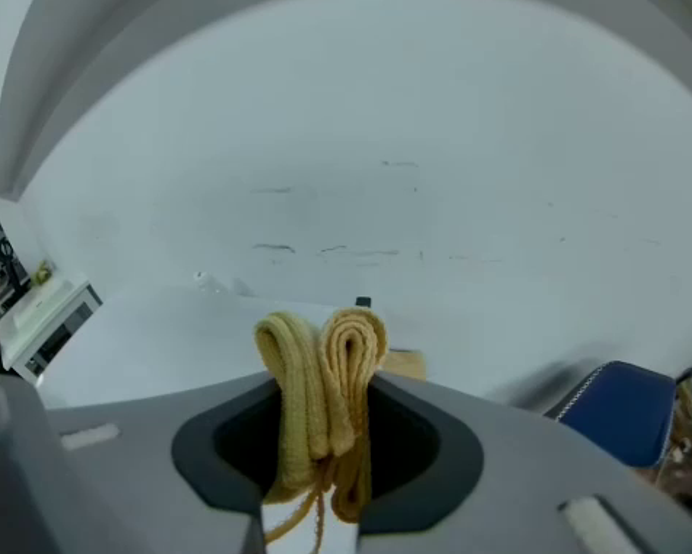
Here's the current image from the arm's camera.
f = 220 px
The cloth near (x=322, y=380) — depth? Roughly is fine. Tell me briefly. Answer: 4 in from the camera.
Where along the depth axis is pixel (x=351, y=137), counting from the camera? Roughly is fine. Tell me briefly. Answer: 9 in from the camera.
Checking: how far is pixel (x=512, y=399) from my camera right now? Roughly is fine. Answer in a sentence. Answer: I'd say 22 in.
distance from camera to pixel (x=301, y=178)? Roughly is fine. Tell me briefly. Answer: Approximately 11 in.
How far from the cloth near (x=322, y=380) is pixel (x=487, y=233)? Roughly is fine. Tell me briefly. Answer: ~12 in
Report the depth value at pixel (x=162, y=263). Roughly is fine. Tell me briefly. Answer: About 17 in from the camera.
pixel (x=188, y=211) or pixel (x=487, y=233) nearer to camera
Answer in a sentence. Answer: The nearer one is pixel (x=487, y=233).
